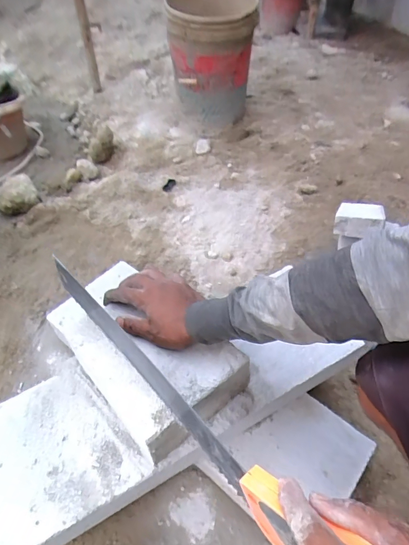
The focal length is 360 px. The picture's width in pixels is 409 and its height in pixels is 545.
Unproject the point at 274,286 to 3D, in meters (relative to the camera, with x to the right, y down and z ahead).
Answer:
(0.072, 0.015, 0.366)

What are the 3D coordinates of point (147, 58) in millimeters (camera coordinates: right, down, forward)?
(-291, -1092, 1945)

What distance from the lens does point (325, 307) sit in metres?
0.328

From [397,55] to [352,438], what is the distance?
2.123 meters

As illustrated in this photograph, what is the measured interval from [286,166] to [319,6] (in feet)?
5.459

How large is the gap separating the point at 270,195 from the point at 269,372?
68.5cm

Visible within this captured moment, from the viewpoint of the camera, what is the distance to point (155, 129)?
141.4 cm

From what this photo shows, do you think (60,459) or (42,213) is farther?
(42,213)

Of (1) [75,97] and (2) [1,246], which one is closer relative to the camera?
(2) [1,246]

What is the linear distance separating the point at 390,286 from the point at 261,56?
7.094 feet

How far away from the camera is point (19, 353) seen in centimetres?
74.8

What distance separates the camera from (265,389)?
0.524 m

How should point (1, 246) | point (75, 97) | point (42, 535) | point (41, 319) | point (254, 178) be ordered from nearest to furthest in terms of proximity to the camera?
point (42, 535)
point (41, 319)
point (1, 246)
point (254, 178)
point (75, 97)

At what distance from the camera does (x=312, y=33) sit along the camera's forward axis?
7.215ft

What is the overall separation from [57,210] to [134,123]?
56.4cm

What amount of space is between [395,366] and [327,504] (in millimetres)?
166

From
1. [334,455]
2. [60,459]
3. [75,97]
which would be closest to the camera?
[60,459]

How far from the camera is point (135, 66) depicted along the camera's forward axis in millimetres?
1904

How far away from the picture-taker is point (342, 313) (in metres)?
0.325

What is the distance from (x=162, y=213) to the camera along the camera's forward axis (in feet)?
3.493

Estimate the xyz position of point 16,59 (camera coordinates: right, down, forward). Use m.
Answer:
(-0.922, -1.043, 1.878)

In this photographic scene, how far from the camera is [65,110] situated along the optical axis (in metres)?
1.706
